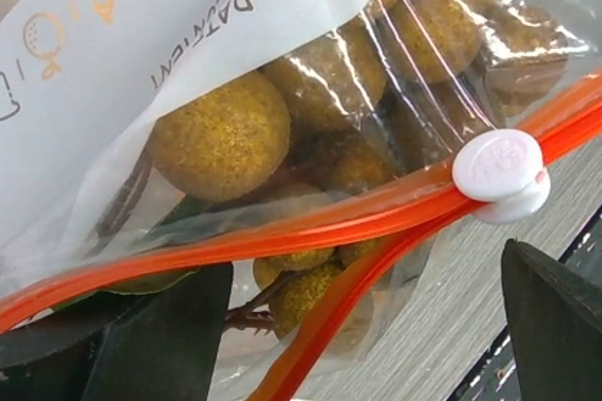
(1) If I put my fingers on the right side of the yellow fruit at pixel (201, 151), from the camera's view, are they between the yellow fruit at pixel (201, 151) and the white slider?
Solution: Yes
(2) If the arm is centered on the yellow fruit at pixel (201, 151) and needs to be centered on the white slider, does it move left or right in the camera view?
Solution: Right
